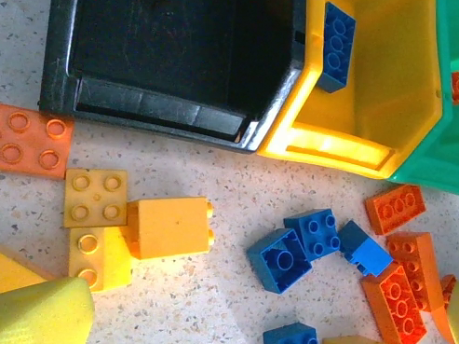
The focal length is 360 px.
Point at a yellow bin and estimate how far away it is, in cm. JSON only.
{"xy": [362, 128], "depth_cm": 30.8}
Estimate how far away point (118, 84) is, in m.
0.179
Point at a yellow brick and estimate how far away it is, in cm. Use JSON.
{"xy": [95, 198], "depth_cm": 19.6}
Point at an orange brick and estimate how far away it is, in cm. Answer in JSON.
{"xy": [8, 137], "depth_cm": 17.2}
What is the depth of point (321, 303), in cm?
27.8
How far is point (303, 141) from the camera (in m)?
0.236
